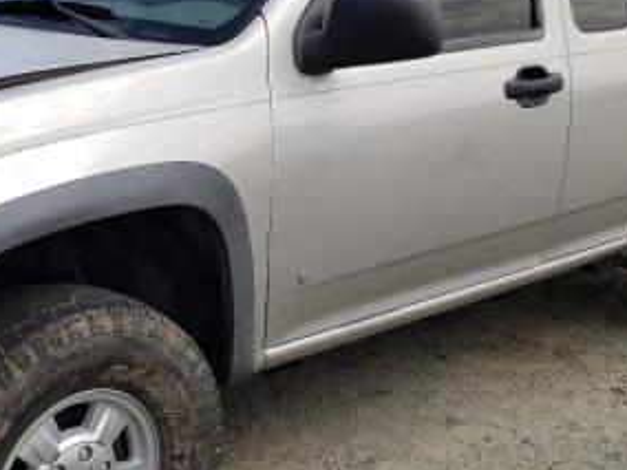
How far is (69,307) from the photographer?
241 cm

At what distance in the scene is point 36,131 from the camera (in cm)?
232

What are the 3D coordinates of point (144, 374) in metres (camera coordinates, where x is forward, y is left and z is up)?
(2.52, 0.39, -0.32)

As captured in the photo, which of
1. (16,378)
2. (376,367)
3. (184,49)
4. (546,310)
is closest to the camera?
(16,378)

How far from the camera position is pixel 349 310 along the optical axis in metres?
3.22

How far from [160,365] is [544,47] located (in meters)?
1.77

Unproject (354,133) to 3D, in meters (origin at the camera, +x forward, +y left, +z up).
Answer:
(2.97, -0.11, 0.27)

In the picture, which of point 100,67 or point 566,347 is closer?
point 100,67

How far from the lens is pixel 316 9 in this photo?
2910mm

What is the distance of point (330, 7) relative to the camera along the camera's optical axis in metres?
2.77

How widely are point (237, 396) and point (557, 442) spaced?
1110 mm

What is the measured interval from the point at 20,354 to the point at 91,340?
0.54 feet

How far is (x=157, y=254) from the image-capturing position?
2.86 m

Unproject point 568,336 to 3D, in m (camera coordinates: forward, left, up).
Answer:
(4.82, -1.07, -0.43)

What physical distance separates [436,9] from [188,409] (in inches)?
45.2

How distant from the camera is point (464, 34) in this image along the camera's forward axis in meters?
3.40

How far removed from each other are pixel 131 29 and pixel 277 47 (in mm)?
415

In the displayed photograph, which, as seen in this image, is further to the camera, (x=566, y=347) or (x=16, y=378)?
(x=566, y=347)

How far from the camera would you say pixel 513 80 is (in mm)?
3443

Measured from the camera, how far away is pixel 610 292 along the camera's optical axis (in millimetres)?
5447

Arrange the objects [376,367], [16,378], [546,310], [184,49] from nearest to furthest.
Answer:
[16,378]
[184,49]
[376,367]
[546,310]

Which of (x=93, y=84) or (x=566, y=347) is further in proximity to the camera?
(x=566, y=347)

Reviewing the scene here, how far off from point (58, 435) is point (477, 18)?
185 cm
